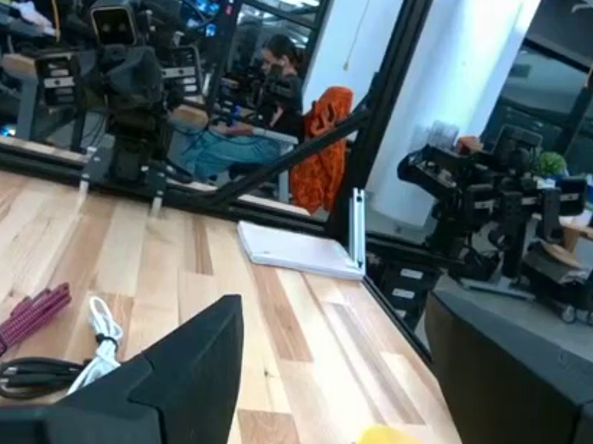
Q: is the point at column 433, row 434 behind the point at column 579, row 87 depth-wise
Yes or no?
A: No
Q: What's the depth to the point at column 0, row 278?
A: 42.3cm
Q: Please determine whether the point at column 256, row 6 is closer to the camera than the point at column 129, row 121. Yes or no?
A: No
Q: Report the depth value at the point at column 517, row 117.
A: 492.4cm
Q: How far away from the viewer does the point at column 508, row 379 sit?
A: 7.2cm
